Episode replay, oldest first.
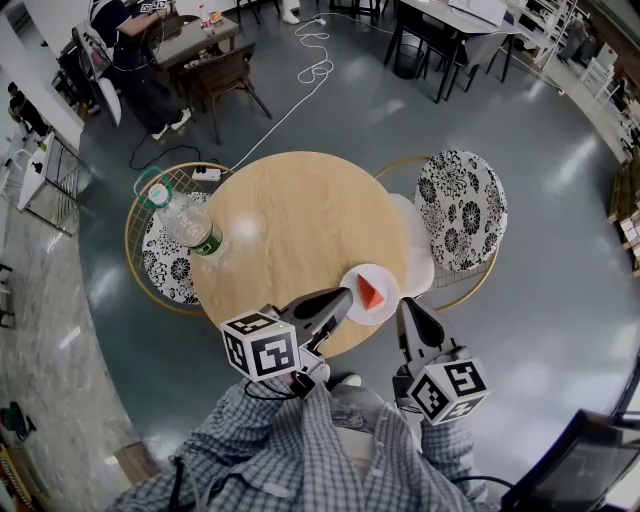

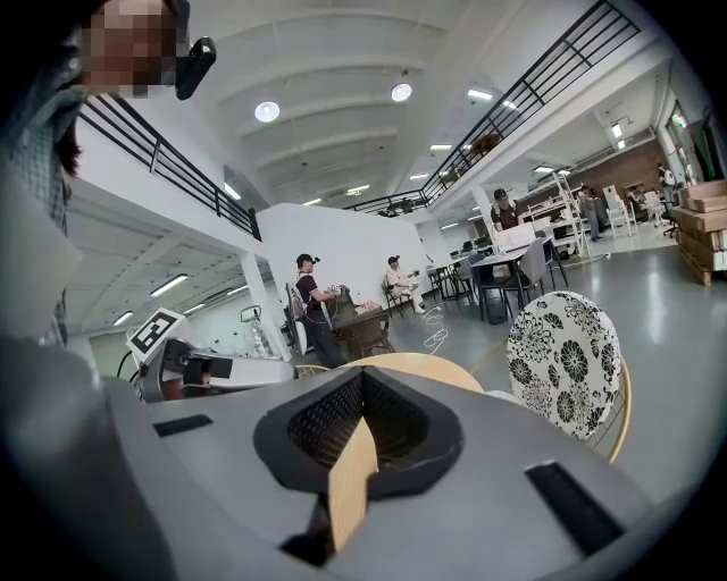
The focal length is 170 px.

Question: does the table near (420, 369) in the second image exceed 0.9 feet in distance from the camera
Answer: yep

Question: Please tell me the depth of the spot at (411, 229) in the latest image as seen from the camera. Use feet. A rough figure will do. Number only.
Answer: 14

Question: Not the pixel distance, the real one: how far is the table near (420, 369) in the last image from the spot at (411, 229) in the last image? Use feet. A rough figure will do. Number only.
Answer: 14

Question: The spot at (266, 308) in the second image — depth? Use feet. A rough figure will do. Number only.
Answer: 10

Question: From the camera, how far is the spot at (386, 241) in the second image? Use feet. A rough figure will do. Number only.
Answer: 13

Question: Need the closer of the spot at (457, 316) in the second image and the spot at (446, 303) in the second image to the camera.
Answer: spot at (457, 316) in the second image

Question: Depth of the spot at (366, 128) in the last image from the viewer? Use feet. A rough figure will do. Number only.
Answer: 13

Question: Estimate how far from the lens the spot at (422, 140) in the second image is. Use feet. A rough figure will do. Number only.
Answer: 13

